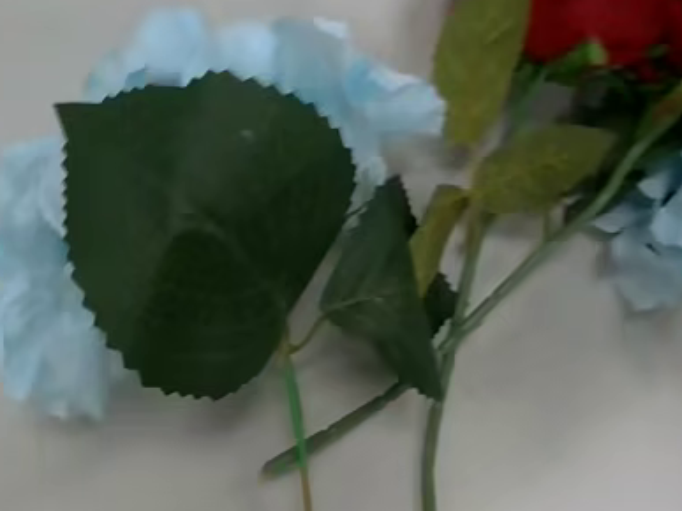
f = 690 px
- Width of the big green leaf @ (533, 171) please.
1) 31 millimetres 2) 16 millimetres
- 1) 31 millimetres
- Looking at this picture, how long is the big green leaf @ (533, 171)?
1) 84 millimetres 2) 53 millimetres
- 2) 53 millimetres
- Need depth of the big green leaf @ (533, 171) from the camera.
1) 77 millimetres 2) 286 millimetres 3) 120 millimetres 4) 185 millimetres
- 2) 286 millimetres
